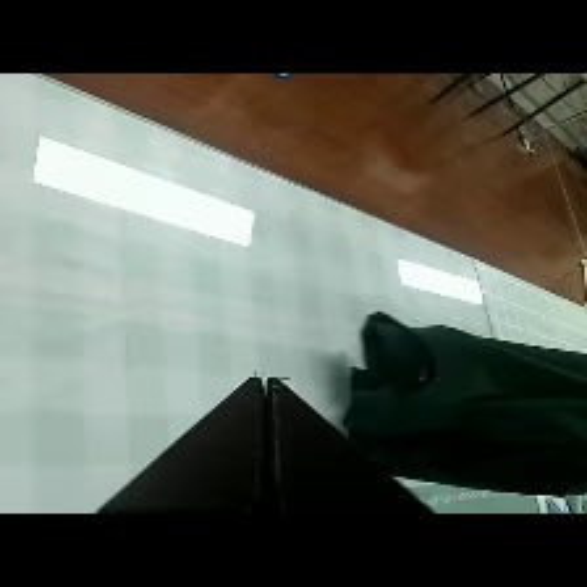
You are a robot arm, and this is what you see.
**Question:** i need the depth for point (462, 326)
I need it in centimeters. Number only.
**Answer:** 97.7

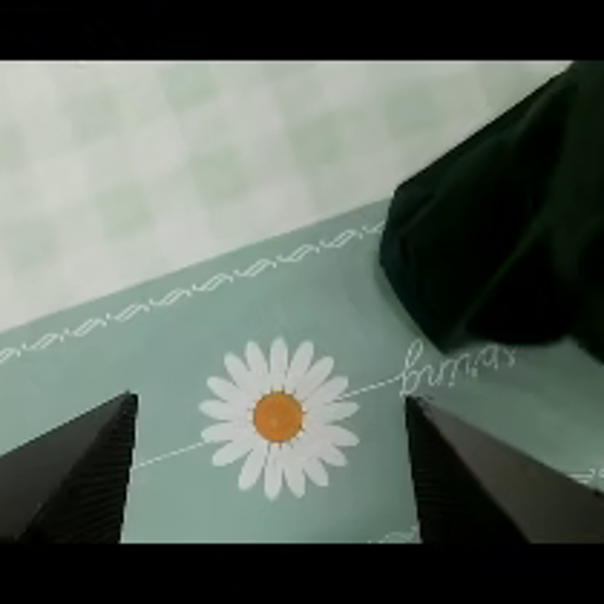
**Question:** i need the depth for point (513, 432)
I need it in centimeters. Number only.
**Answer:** 52.4

